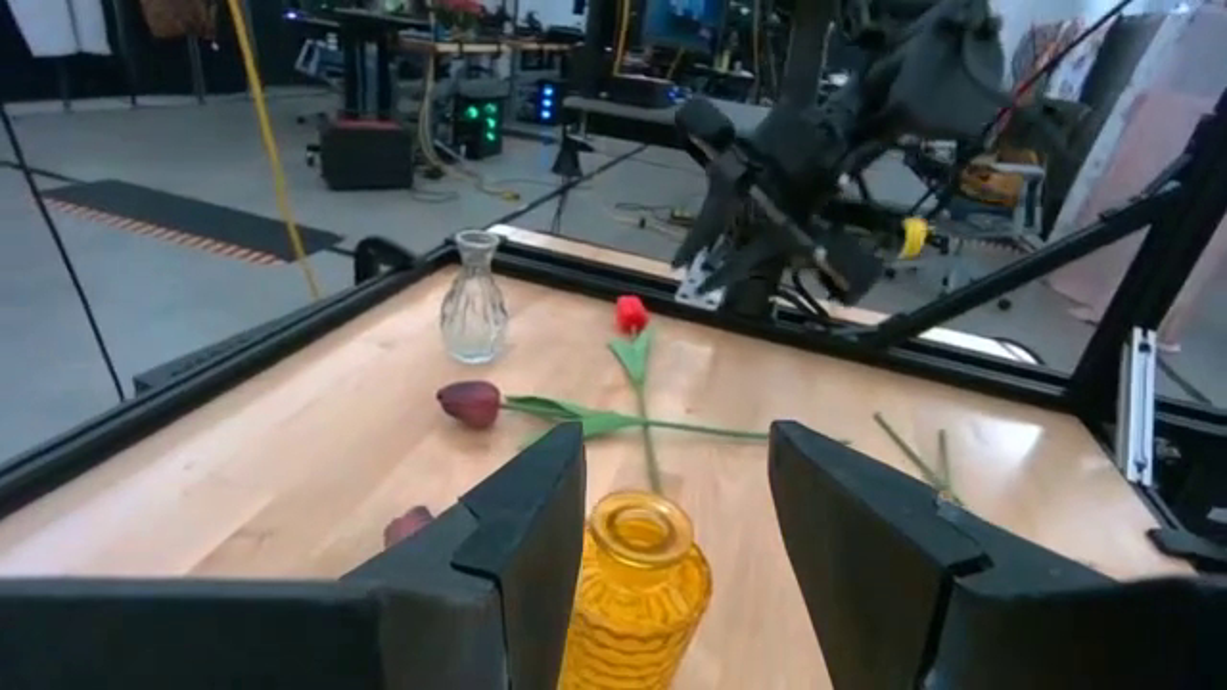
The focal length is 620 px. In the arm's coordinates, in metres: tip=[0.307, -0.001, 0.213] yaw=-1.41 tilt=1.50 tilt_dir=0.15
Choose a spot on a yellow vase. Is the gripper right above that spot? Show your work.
Yellow vase: at (645, 574)
Spot straight below the gripper: below the picture
Gap right in the picture ≈ 0.021 m
Gap up in the picture ≈ 0.107 m
Picture right, in the arm's axes = (cos(yaw), sin(yaw)) = (cos(-1.41), sin(-1.41)) = (0.160, -0.987)
Picture up, in the arm's axes = (-sin(yaw), cos(yaw)) = (0.987, 0.160)
Move = gap right × picture right + gap up × picture up = 0.021 × (0.160, -0.987) + 0.107 × (0.987, 0.160) = (0.109, -0.004) m
Goal = tip + move = (0.307, -0.001) + (0.109, -0.004) = (0.416, -0.005) m
Distance to move = √(0.109² + (-0.004)²) = 0.109 m
Lined up (within 0.02 m)? 0.109 ≥ 0.02, so no
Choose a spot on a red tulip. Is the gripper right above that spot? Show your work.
Red tulip: at (470, 399)
Spot straight below the gripper: below the picture
Gap right in the picture ≈ -0.094 m
Gap up in the picture ≈ 0.319 m
Picture right, in the arm's axes = (cos(yaw), sin(yaw)) = (cos(-1.41), sin(-1.41)) = (0.160, -0.987)
Picture up, in the arm's axes = (-sin(yaw), cos(yaw)) = (0.987, 0.160)
Move = gap right × picture right + gap up × picture up = -0.094 × (0.160, -0.987) + 0.319 × (0.987, 0.160) = (0.300, 0.144) m
Goal = tip + move = (0.307, -0.001) + (0.300, 0.144) = (0.607, 0.143) m
Distance to move = √(0.300² + 0.144²) = 0.333 m
Lined up (within 0.02 m)? 0.333 ≥ 0.02, so no
